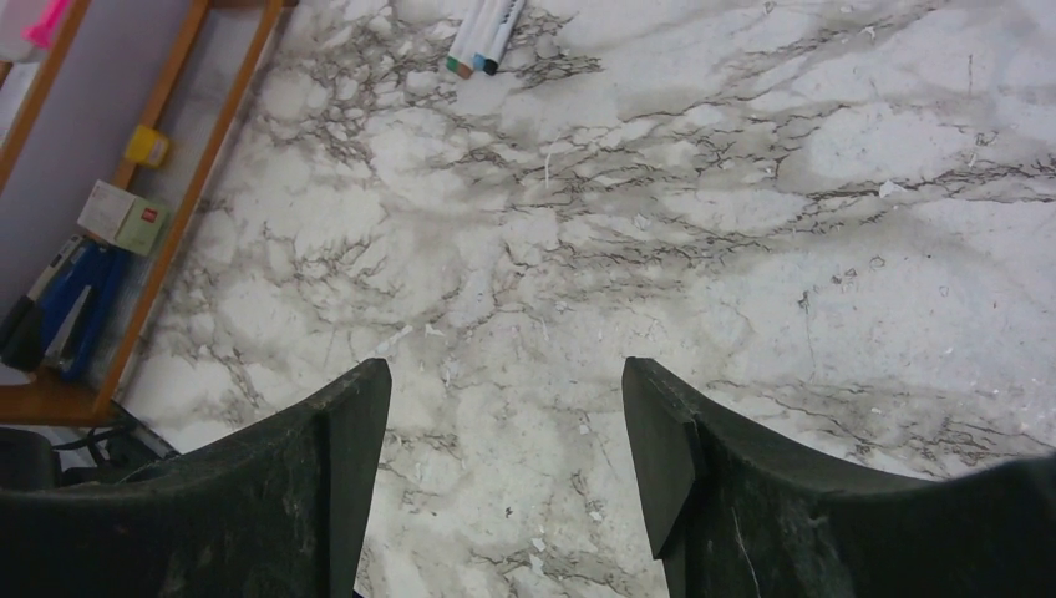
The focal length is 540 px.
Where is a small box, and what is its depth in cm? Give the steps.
Pixel: (122, 217)
Edges: (112, 244), (132, 193)
Size in pixels = √((132 - 112)² + (244 - 193)²) = 55 px
True size ≈ 5.6 cm
Distance = focal length · true size / size in pixels = 540 · 5.6 / 55 = 55.0 cm
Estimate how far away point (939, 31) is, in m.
0.263
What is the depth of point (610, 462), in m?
0.287
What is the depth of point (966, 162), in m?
0.244
